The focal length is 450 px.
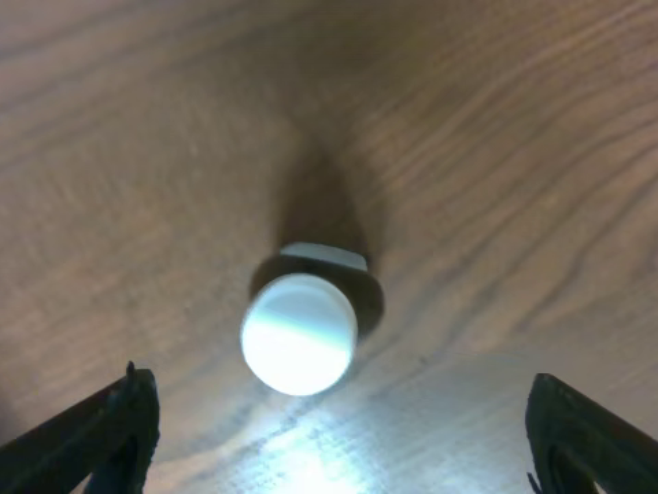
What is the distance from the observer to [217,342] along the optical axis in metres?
0.238

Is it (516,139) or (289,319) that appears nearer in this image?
(289,319)

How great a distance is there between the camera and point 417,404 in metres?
0.232

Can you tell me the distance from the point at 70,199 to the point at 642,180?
0.296 metres

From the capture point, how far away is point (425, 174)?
0.225 m

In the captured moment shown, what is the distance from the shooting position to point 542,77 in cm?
21.8

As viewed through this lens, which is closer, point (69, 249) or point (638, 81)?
point (638, 81)

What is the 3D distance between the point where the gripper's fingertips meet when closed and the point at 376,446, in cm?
15.9

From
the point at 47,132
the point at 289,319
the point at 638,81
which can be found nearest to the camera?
the point at 289,319

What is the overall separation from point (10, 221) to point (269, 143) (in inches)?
5.79

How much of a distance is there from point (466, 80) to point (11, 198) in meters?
0.247

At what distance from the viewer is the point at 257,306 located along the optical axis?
0.410ft

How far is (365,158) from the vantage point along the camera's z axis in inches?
8.92

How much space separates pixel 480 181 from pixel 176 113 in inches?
6.32

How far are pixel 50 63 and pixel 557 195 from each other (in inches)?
10.67

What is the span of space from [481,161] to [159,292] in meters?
0.181

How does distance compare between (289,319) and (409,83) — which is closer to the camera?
(289,319)

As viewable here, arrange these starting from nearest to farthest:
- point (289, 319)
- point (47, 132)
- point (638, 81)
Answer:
point (289, 319) → point (638, 81) → point (47, 132)

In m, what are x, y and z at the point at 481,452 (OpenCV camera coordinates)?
(0.081, 0.108, 0.231)

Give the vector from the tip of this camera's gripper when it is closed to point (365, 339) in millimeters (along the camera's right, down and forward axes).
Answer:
(17, 14, 136)

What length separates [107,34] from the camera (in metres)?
0.232

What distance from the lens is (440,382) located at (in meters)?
0.230

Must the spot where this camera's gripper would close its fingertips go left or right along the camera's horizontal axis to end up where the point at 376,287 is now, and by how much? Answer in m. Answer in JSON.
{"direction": "right", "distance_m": 0.022}

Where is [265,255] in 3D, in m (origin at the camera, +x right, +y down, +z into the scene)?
(-0.033, 0.005, 0.233)

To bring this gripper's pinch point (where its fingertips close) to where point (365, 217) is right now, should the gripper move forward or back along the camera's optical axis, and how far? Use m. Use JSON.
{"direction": "forward", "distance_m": 0.134}

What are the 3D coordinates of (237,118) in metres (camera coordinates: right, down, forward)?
(-0.047, -0.066, 0.230)

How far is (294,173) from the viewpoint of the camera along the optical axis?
0.754 ft
